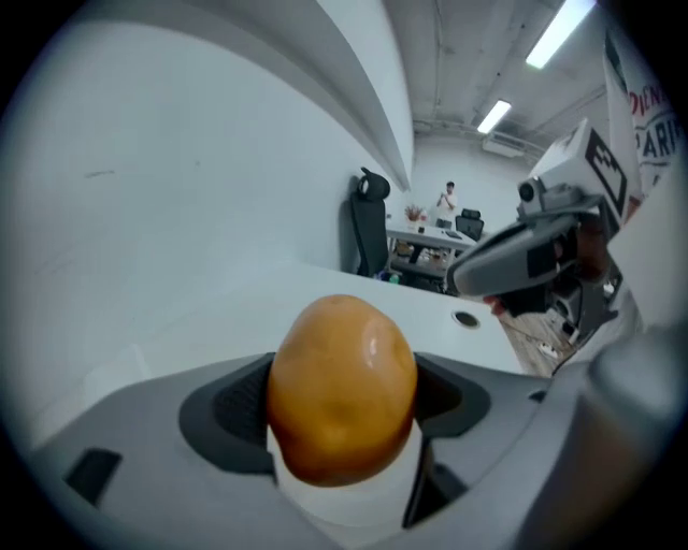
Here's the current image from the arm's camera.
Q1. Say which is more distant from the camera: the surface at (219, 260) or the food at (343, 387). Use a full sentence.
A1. Between the surface at (219, 260) and the food at (343, 387), the more distant from the lens is the surface at (219, 260).

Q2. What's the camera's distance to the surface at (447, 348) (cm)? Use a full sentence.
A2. Looking through the camera, the surface at (447, 348) is about 22.8 cm away.

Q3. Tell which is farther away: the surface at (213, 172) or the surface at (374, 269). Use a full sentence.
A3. As for the surface at (213, 172) and the surface at (374, 269), the farther away is the surface at (374, 269).

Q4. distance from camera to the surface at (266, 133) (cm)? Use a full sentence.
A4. The distance from the camera to the surface at (266, 133) comes out to 30.2 cm.

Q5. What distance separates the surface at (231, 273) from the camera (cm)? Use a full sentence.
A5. The range from the camera to the surface at (231, 273) is 33.0 cm.

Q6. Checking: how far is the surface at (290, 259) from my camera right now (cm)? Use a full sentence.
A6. From the viewpoint of this photo, the surface at (290, 259) is 51.6 cm away.

